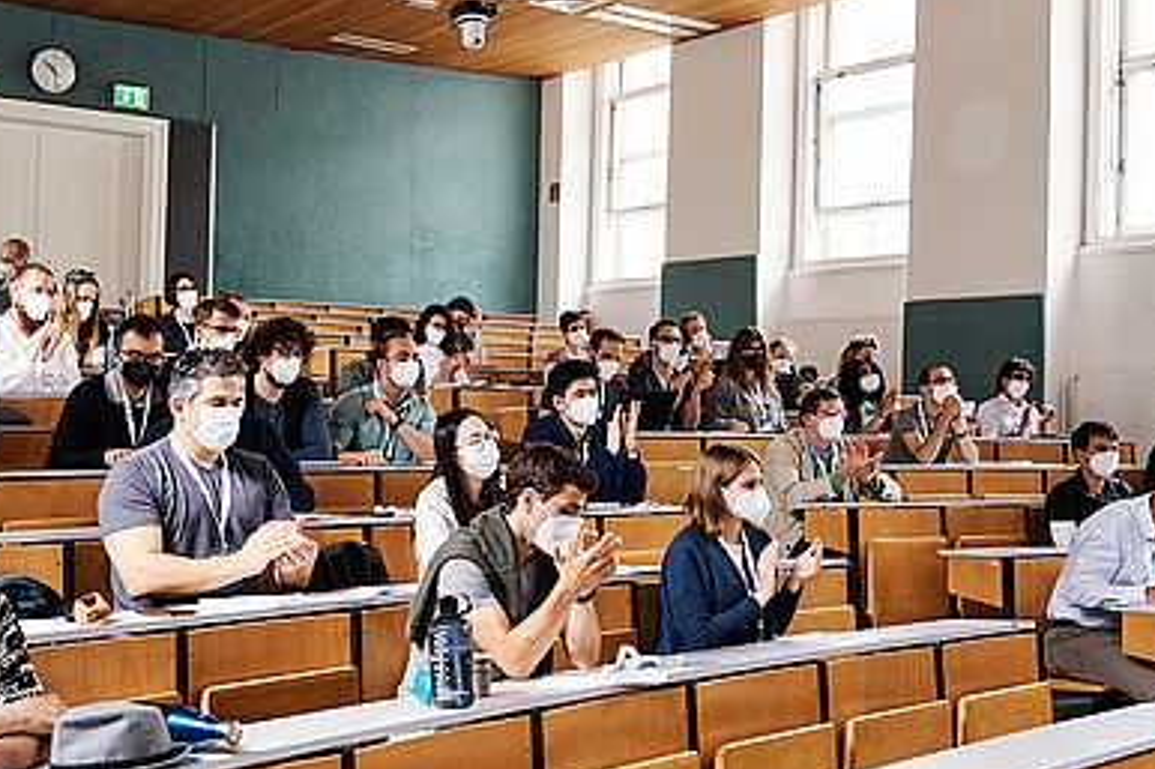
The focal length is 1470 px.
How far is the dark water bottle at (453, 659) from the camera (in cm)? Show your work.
Endpoints: (450, 595), (454, 709)
Actual size ≈ 23.9 cm
Size in the image = sqrt((454 - 450)^2 + (709 - 595)^2) = 114 px
Depth = focal length * actual size / size in the image = 1470 * 23.9 / 114 = 308.2 cm
